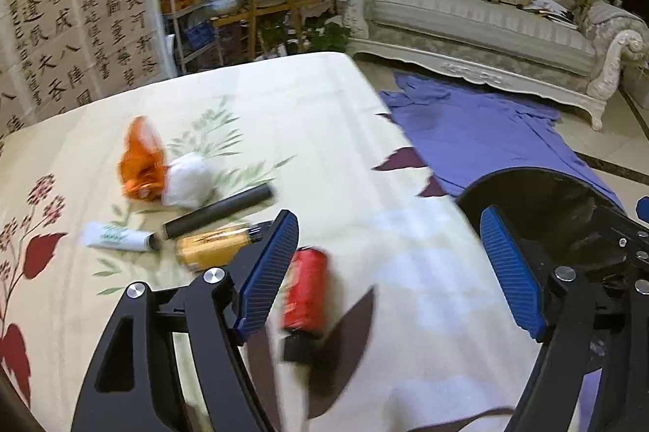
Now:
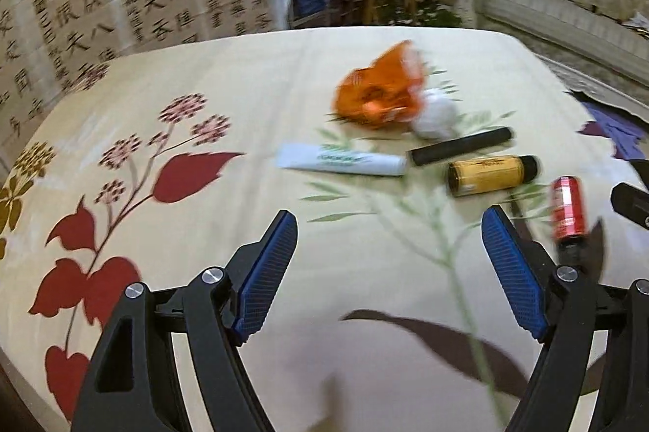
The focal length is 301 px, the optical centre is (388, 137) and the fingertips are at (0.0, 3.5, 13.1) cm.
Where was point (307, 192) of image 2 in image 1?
[98, 268]
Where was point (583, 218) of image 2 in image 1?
[320, 299]
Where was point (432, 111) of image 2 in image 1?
[174, 184]
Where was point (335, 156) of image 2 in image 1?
[110, 235]
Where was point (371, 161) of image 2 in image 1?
[128, 239]
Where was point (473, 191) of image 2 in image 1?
[201, 267]
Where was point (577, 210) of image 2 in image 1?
[303, 293]
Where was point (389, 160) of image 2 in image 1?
[140, 237]
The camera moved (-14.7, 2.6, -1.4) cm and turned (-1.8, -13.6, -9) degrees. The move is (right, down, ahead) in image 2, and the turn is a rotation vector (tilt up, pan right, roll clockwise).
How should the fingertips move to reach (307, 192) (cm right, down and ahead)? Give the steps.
Same point in image 1: (98, 268)
Lens distortion: too large to triangulate
Depth by eye: about 19.9 cm
Right of the camera: about -5.6 cm
Down from the camera: about 3.8 cm
From the fingertips = (right, down, depth) - fingertips = (-5.6, 3.8, 19.9) - (0.0, 3.5, 13.1) = (-5.6, 0.3, 6.8) cm
Between the fingers? no
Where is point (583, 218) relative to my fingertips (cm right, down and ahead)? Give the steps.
Same point in image 1: (320, 299)
Lens distortion: too large to triangulate
Depth by eye: about 16.3 cm
Right of the camera: about 12.9 cm
Down from the camera: about 5.3 cm
From the fingertips = (right, down, depth) - fingertips = (12.9, 5.3, 16.3) - (0.0, 3.5, 13.1) = (12.9, 1.8, 3.2) cm
Between the fingers? no
